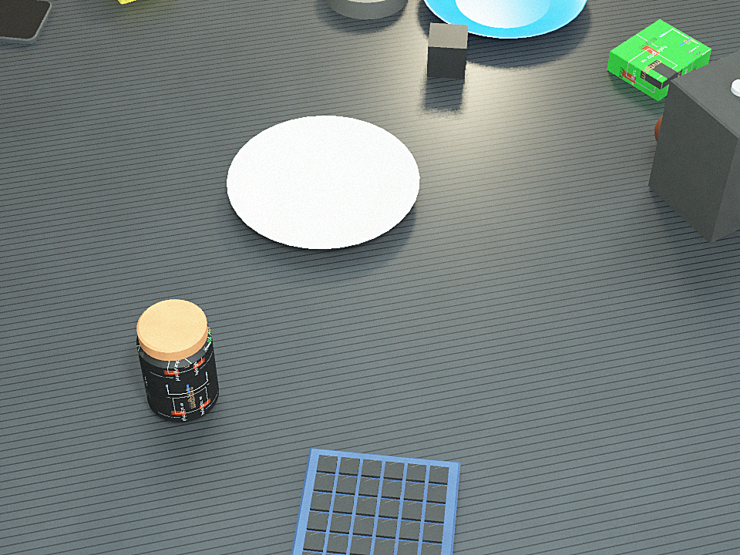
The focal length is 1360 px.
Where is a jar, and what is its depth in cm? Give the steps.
Location: (177, 361)
Opposite edges: (166, 301), (190, 420)
Apparent span = √((190 − 166)² + (420 − 301)²) = 121 px
Real span ≈ 11.1 cm
Distance = focal length × real span ÷ apparent span = 1360 × 11.1 ÷ 121 = 124.8 cm
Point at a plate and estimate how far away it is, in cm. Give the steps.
Location: (323, 182)
Opposite edges: (227, 182), (418, 182)
Apparent span = 418 − 227 = 191 px
Real span ≈ 19.6 cm
Distance = focal length × real span ÷ apparent span = 1360 × 19.6 ÷ 191 = 139.6 cm
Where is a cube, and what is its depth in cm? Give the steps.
Location: (447, 51)
Opposite edges: (445, 77), (448, 24)
Apparent span = √((448 − 445)² + (77 − 24)²) = 53 px
Real span ≈ 5.9 cm
Distance = focal length × real span ÷ apparent span = 1360 × 5.9 ÷ 53 = 151.4 cm
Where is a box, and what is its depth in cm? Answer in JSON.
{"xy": [657, 58], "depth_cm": 150.4}
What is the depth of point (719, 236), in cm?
135.0
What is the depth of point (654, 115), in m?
1.48
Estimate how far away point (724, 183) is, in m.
1.29
